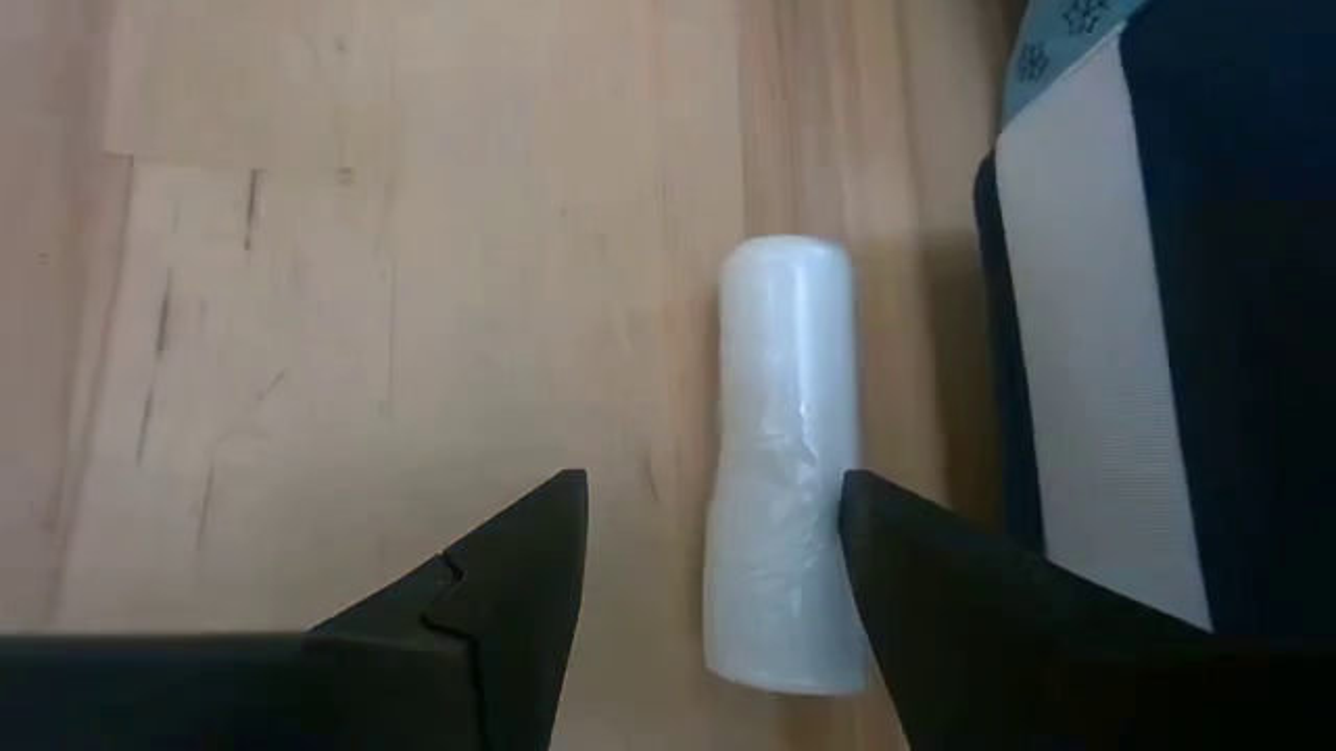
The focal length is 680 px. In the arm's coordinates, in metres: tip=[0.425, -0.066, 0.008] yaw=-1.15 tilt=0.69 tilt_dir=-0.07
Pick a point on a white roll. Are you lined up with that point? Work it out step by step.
White roll: at (785, 643)
Spot straight below the gripper: (718, 495)
Gap right in the image ≈ 0.008 m
Gap up in the image ≈ -0.023 m
Image right, in the arm's axes = (cos(yaw), sin(yaw)) = (cos(-1.15), sin(-1.15)) = (0.408, -0.913)
Image up, in the arm's axes = (-sin(yaw), cos(yaw)) = (0.913, 0.408)
Move = gap right × image right + gap up × image up = 0.008 × (0.408, -0.913) + (-0.023) × (0.913, 0.408) = (-0.018, -0.017) m
Target = tip + move = (0.425, -0.066) + (-0.018, -0.017) = (0.407, -0.083) m
Distance to move = √((-0.018)² + (-0.017)²) = 0.025 m
Lined up (within 0.02 m)? 0.025 ≥ 0.02, so no
